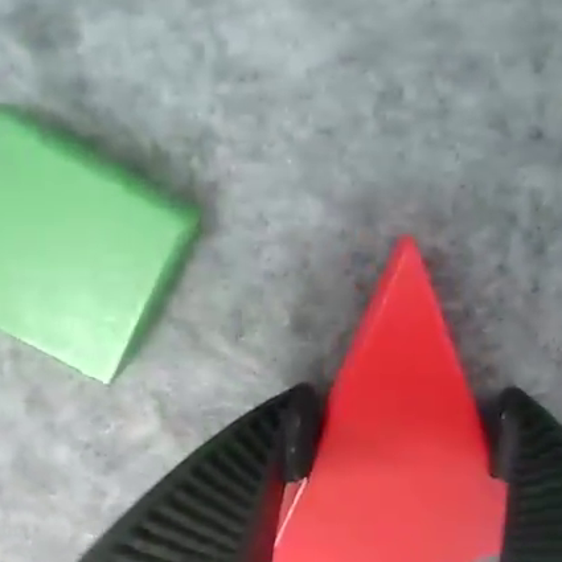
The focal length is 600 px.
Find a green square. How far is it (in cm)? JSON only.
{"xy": [60, 245], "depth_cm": 10.1}
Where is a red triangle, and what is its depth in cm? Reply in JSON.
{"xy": [397, 444], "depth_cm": 11.5}
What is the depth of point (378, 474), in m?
0.117
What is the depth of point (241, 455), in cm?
10.0
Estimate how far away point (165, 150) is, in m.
0.105
